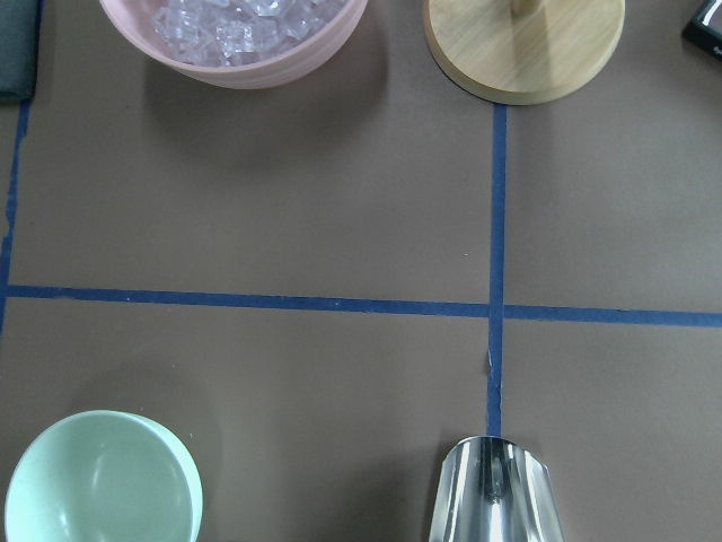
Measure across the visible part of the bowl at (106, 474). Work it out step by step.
Real size ≈ 12.5 cm
Edges: (12, 476), (197, 476)
Size in the image = 197 − 12 = 185 px
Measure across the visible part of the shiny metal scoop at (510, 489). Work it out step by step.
Real size ≈ 7.8 cm
Edges: (438, 489), (551, 489)
Size in the image = 551 − 438 = 113 px
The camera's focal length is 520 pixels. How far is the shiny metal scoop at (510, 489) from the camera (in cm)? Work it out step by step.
Depth = focal length × real size ÷ size in the image = 520 × 7.8 ÷ 113 = 35.9 cm
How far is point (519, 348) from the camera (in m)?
0.38
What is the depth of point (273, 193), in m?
0.41
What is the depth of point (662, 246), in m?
0.38
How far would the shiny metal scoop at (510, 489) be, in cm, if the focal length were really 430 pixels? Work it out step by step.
Depth = focal length × real size ÷ size in the image = 430 × 7.8 ÷ 113 = 29.7 cm
